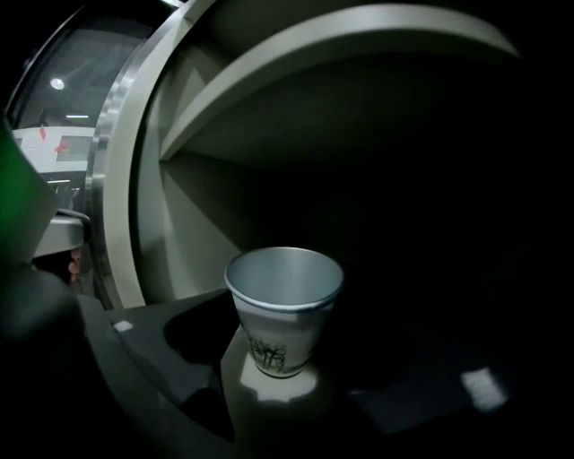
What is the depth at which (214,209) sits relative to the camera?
0.600ft

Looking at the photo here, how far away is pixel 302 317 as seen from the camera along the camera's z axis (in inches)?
2.41

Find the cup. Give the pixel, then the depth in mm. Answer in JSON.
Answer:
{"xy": [282, 336], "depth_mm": 67}

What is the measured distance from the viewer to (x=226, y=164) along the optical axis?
0.625 feet

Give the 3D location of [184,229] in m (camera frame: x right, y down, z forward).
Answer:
(-0.129, 0.002, 0.147)

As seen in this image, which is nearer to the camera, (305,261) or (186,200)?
(305,261)

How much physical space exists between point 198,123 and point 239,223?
0.166 m

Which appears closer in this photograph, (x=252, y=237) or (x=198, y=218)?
(x=198, y=218)

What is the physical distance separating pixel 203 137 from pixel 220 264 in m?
0.174

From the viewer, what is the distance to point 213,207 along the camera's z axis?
7.09 inches

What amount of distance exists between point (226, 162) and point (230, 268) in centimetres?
17.3

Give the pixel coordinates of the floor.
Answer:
(269, 390)

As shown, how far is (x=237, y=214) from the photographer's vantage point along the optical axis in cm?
21.9

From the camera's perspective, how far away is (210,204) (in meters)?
0.176

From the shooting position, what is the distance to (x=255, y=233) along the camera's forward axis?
0.261 m

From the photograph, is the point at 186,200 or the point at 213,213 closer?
the point at 186,200

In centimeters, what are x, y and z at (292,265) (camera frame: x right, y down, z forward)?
(0.5, 3.2, 10.9)

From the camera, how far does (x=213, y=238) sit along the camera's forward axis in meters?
0.185

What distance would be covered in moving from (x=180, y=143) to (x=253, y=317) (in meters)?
0.165
